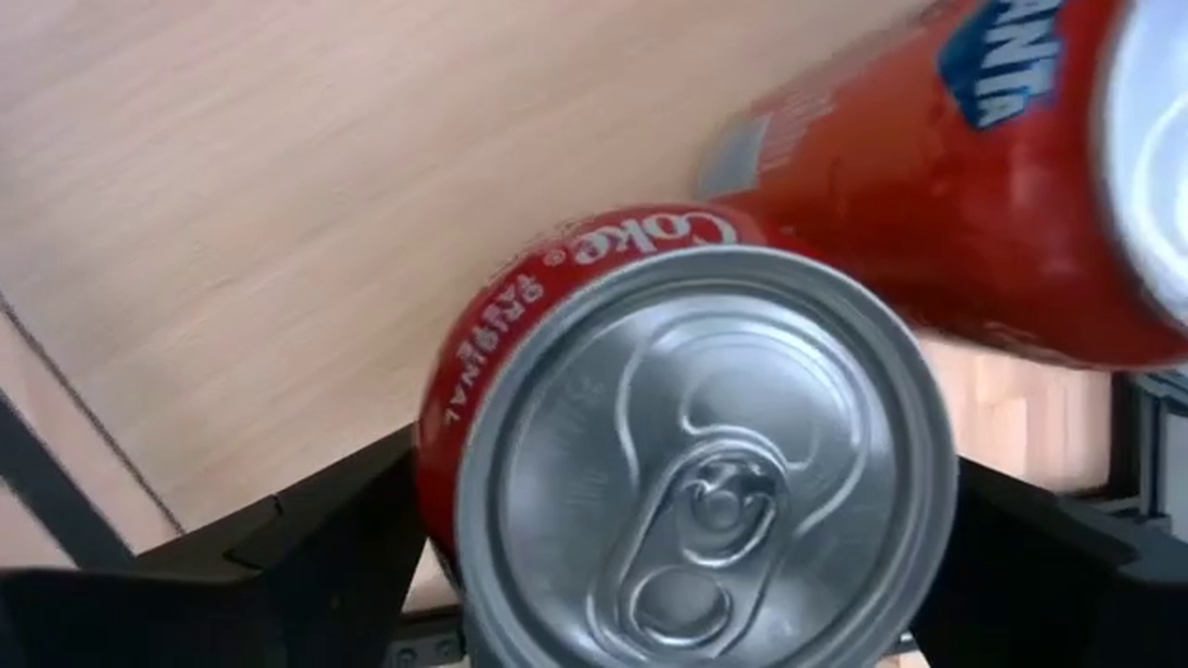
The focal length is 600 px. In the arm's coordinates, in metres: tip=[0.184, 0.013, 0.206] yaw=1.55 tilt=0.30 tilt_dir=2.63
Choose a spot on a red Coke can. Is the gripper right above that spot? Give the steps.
Red Coke can: at (697, 462)
Where the gripper would land: (646, 440)
Error right in the image ≈ -0.004 m
Error up in the image ≈ 0.008 m (measured in the arm's xy plane; from this camera angle, the point appears below the landing spot)
Image right, in the arm's axes = (cos(yaw), sin(yaw)) = (cos(1.55), sin(1.55)) = (0.021, 1.000)
Image up, in the arm's axes = (-sin(yaw), cos(yaw)) = (-1.000, 0.021)
Move = error right * image right + error up * image up = -0.004 * (0.021, 1.000) + 0.008 * (-1.000, 0.021) = (-0.008, -0.004) m
Goal = tip + move = (0.184, 0.013) + (-0.008, -0.004) = (0.176, 0.009) m
Distance to move = sqrt((-0.008)^2 + (-0.004)^2) = 0.009 m
Lined up (within 0.02 m)? 0.009 < 0.02, so yes
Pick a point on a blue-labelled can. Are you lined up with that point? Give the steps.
Blue-labelled can: at (966, 186)
Where the gripper would land: (646, 440)
Error right in the image ≈ 0.032 m
Error up in the image ≈ 0.041 m
Image right, in the arm's axes = (cos(yaw), sin(yaw)) = (cos(1.55), sin(1.55)) = (0.021, 1.000)
Image up, in the arm's axes = (-sin(yaw), cos(yaw)) = (-1.000, 0.021)
Move = error right * image right + error up * image up = 0.032 * (0.021, 1.000) + 0.041 * (-1.000, 0.021) = (-0.040, 0.033) m
Goal = tip + move = (0.184, 0.013) + (-0.040, 0.033) = (0.144, 0.046) m
Distance to move = sqrt((-0.040)^2 + 0.033^2) = 0.052 m
Lined up (within 0.02 m)? 0.052 >= 0.02, so no
